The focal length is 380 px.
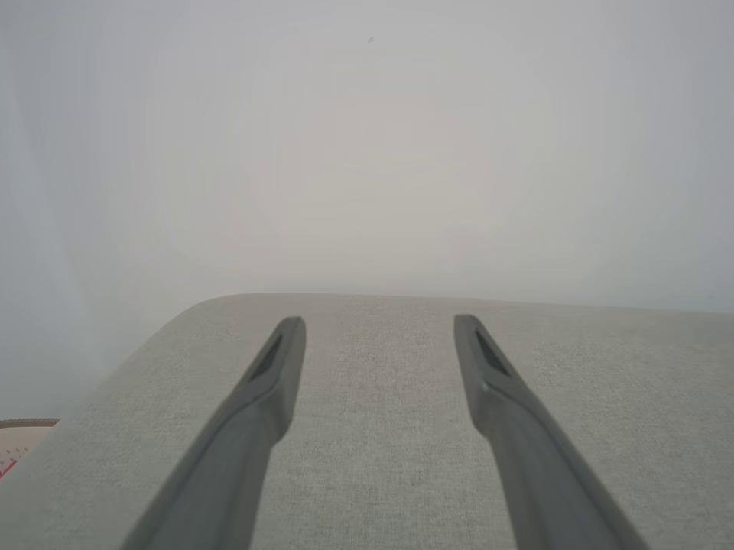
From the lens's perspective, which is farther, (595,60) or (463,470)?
(595,60)

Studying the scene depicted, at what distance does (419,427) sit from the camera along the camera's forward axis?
0.295m

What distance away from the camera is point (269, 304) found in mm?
502

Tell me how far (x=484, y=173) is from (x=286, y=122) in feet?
1.080

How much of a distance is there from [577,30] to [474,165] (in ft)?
0.757

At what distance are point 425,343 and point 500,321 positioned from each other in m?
0.097

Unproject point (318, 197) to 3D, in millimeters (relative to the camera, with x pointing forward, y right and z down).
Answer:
(645, -83, -133)

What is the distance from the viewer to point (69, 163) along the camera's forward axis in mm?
654

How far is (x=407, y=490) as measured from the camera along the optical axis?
0.251 m

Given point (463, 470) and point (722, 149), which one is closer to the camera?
point (463, 470)

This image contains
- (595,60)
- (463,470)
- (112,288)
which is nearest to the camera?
(463,470)

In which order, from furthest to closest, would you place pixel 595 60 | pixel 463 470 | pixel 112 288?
pixel 112 288 > pixel 595 60 > pixel 463 470

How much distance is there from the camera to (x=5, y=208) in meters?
0.630

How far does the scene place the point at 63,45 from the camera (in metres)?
0.561

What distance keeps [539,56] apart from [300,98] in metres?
0.360

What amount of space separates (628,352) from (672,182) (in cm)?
41.2

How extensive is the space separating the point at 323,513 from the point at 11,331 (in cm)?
74.0

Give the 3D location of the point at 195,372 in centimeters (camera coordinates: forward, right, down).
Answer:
(37.9, -16.9, 9.6)

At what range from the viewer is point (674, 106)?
1.756ft

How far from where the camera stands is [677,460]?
0.252m

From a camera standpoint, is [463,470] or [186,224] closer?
[463,470]

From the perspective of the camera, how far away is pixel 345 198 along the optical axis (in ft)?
2.106

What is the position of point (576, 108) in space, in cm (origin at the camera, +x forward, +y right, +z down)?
(54.9, 32.1, -25.6)
